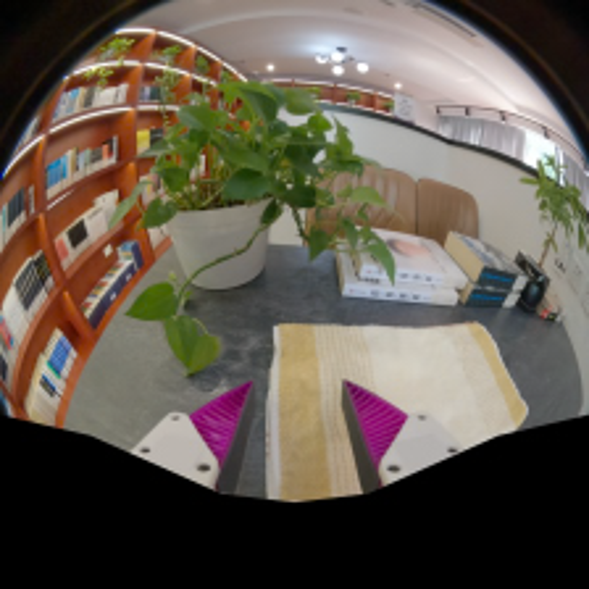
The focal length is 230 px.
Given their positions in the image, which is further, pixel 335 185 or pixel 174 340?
pixel 335 185

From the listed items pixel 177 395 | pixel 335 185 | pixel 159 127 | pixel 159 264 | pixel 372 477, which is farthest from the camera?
pixel 159 127

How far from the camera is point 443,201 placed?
2.670ft

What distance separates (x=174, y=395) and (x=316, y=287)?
0.821 feet

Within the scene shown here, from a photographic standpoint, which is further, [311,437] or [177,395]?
[177,395]

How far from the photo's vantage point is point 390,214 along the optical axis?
77.2 cm

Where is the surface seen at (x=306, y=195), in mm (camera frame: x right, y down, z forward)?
(14, -124, 274)

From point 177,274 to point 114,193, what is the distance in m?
1.455

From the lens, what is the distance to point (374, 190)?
29.7cm

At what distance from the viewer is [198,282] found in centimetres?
33.0

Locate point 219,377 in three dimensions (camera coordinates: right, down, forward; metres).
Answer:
(-0.081, 0.089, 0.226)

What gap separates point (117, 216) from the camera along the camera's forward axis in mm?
173

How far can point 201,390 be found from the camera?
210 millimetres

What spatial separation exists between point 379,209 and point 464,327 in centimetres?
60.9

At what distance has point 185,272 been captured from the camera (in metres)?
0.333

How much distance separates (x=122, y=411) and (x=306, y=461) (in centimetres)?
19.9

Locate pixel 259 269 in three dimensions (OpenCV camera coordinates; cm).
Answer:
(-5.7, -3.9, 36.3)

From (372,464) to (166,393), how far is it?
8.51 inches

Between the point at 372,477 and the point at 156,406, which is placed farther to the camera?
the point at 156,406

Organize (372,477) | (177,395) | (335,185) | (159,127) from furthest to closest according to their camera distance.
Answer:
(159,127) > (335,185) > (177,395) > (372,477)

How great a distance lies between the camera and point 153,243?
170.2 cm

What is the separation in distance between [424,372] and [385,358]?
0.174 feet

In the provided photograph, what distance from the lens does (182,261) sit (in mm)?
311
